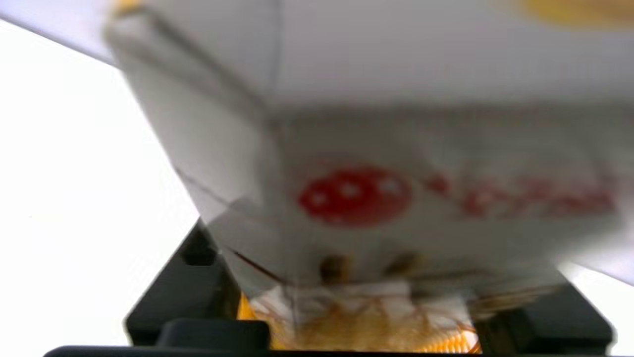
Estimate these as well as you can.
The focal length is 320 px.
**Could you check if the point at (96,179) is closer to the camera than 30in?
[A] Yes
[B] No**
A

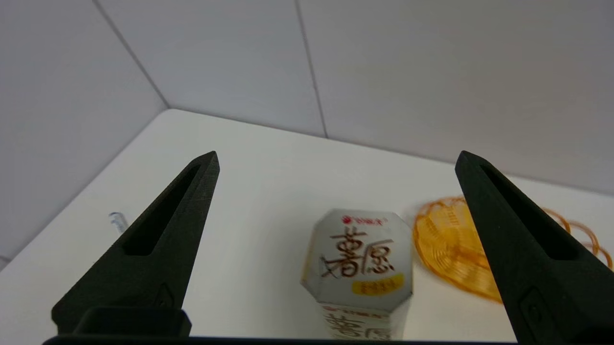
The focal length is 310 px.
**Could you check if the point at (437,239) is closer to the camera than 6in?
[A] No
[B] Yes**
A

